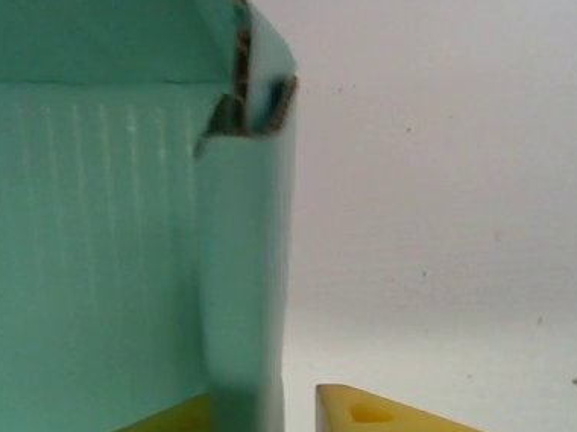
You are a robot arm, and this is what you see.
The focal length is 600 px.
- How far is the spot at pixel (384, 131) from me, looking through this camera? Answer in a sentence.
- Seen from the camera, the spot at pixel (384, 131) lies at a depth of 22.8 centimeters.
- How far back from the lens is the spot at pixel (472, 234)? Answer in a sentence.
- As far as I can tell, the spot at pixel (472, 234) is 20.5 centimeters from the camera.
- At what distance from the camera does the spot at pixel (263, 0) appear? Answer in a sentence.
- Measured from the camera, the spot at pixel (263, 0) is 26.7 centimeters away.
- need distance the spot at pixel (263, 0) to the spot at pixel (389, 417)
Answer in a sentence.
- The 3D distance between the spot at pixel (263, 0) and the spot at pixel (389, 417) comes to 22.6 centimeters.
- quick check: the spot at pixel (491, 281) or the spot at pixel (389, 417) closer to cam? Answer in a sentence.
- From the camera's viewpoint, the closer of the spot at pixel (491, 281) and the spot at pixel (389, 417) is the spot at pixel (389, 417).
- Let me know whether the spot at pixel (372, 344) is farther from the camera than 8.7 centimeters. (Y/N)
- Y
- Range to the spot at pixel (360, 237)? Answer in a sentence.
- The image puts the spot at pixel (360, 237) at a depth of 21.8 centimeters.
